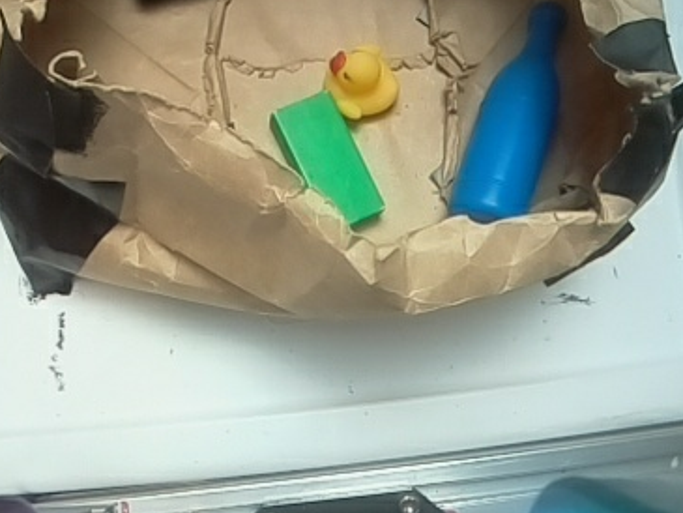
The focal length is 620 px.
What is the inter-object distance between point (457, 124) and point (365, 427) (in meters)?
0.147

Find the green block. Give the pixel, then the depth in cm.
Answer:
(328, 158), 28.1 cm

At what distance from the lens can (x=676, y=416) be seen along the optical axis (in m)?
0.287

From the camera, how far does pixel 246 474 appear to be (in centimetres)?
26.9

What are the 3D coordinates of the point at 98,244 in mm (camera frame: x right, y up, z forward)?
(-95, 6, 234)

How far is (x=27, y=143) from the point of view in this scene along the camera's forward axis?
19.8 cm

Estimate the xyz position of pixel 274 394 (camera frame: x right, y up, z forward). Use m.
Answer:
(-0.030, -0.062, 0.274)

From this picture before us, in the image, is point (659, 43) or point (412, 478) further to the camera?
point (412, 478)

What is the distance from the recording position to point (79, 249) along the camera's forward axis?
0.778ft

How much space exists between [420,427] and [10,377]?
18.9cm

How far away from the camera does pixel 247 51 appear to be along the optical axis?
0.988 ft

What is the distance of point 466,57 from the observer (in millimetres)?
308

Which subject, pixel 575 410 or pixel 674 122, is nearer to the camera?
pixel 674 122

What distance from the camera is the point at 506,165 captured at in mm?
270

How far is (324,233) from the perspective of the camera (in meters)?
0.188

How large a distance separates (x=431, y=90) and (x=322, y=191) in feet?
0.250

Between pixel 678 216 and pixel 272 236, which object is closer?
pixel 272 236

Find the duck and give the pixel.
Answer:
[360, 83]
